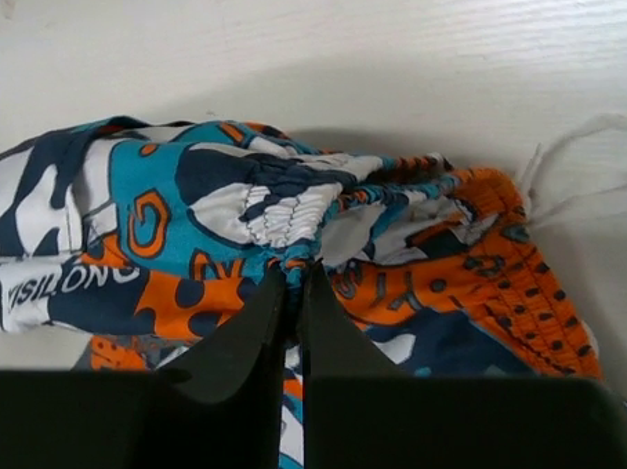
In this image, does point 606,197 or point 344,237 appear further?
point 606,197

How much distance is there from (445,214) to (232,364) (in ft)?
0.514

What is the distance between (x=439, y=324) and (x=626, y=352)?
85 mm

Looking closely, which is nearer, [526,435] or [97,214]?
[526,435]

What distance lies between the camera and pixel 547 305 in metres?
0.231

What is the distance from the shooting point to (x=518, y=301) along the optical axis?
233mm

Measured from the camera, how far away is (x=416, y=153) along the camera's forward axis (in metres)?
0.274

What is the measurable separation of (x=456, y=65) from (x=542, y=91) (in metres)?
0.041

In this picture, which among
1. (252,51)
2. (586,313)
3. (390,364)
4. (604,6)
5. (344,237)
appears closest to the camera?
(390,364)

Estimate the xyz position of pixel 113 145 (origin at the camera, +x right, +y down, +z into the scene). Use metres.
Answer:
(-0.066, -0.029, 0.178)

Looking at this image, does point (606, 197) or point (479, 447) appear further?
point (606, 197)

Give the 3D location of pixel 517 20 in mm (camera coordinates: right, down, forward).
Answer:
(88, -93, 227)

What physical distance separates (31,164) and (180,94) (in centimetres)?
18.9

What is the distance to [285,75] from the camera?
0.310 m

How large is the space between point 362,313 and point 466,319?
4.6cm

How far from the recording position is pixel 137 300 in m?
0.170

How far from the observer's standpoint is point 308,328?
0.317ft

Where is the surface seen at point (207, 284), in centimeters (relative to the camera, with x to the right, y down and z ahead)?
(-3.1, 1.5, 16.3)

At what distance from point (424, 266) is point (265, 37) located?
17.0 cm

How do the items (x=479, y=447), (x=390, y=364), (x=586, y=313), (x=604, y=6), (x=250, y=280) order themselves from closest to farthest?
(x=479, y=447)
(x=390, y=364)
(x=250, y=280)
(x=604, y=6)
(x=586, y=313)

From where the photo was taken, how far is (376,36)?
269 millimetres

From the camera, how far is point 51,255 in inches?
7.26

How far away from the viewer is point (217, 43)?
0.335 m
